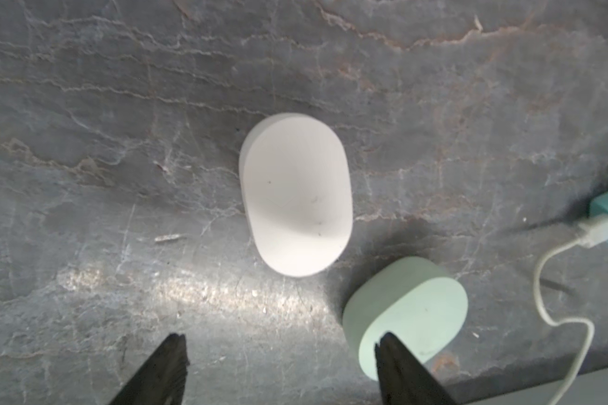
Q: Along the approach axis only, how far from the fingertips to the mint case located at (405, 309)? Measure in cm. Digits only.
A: 3.4
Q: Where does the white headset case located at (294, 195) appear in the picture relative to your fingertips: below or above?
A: above
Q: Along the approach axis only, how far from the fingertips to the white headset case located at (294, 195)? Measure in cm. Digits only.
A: 3.8
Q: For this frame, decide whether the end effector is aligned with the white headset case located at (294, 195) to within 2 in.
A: yep
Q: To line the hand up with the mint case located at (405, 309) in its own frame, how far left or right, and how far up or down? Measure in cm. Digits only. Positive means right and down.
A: (5.6, 2.7)
